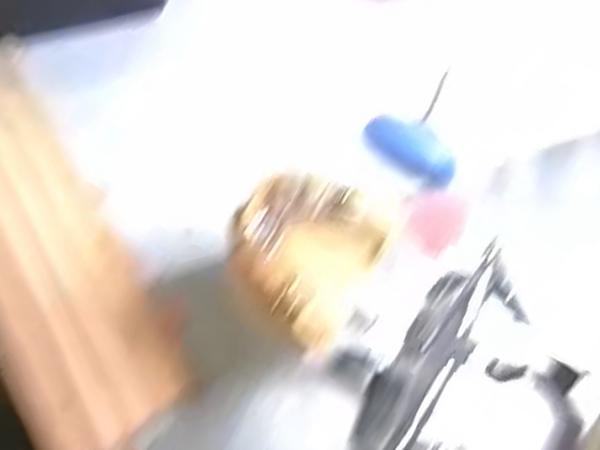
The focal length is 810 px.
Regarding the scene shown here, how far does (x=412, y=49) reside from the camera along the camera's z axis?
16.69 inches

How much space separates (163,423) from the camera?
318 mm

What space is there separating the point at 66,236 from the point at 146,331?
2.09 inches

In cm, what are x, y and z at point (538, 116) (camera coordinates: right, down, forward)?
(12.7, -5.8, 42.6)

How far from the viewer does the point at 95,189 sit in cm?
35.5

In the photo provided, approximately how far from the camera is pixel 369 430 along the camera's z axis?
31.6cm

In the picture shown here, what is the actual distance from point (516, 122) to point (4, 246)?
10.17 inches

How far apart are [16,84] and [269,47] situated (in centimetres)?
12.7

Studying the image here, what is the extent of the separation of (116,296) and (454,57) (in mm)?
215

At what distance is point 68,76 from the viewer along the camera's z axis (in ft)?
1.259

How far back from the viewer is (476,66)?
424 millimetres

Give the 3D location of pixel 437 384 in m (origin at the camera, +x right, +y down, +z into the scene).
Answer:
(0.049, 0.056, 0.299)

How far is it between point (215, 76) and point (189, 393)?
0.544 ft

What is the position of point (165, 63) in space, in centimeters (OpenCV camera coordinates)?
(-6.8, -8.2, 40.5)

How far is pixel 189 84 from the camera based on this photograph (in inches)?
16.01

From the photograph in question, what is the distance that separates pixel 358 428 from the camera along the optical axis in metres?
0.319

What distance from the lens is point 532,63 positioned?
42.1cm

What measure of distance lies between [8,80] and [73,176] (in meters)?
0.061
